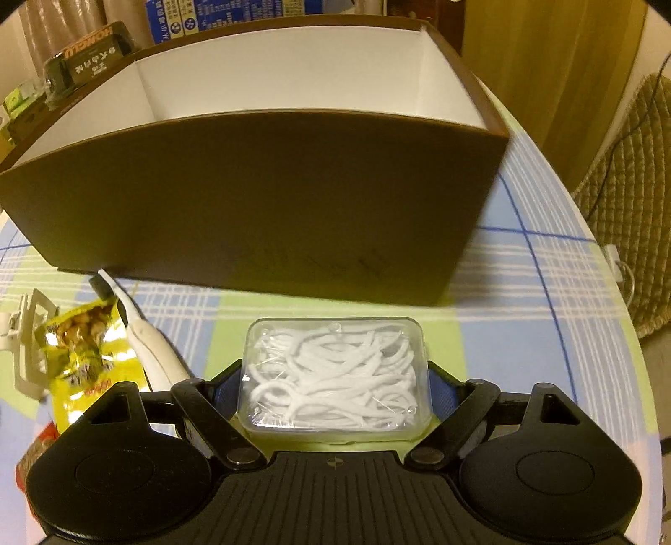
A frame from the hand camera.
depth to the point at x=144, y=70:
27 centimeters
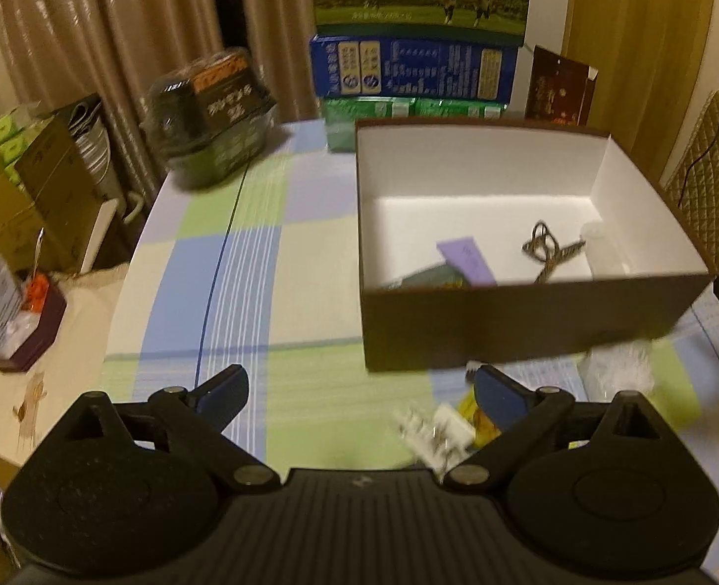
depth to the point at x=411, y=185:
46 centimeters
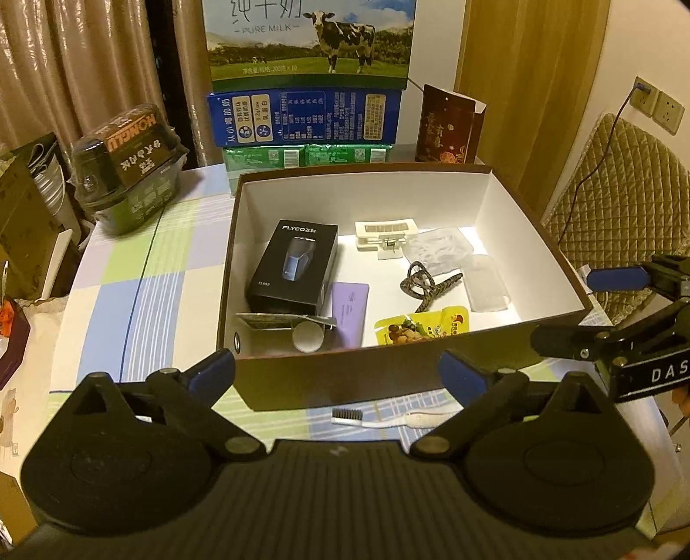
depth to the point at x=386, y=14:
31 centimeters
